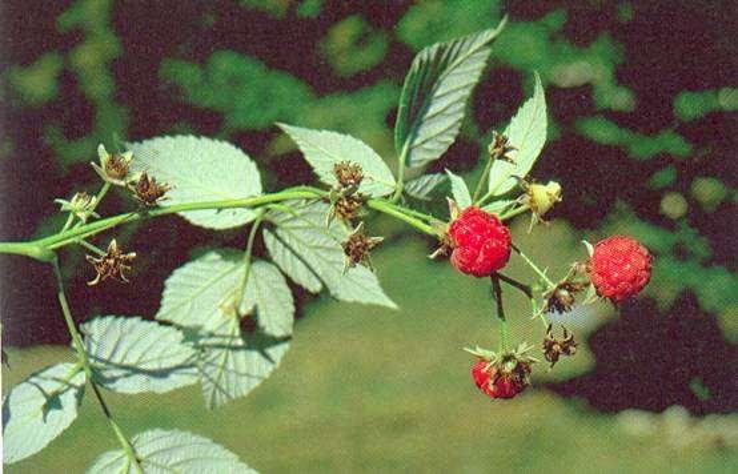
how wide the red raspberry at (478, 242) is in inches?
0.7 in
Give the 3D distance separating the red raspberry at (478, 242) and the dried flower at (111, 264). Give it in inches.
3.6 in
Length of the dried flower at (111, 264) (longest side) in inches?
0.6 in
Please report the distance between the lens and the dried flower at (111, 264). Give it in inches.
15.7 in
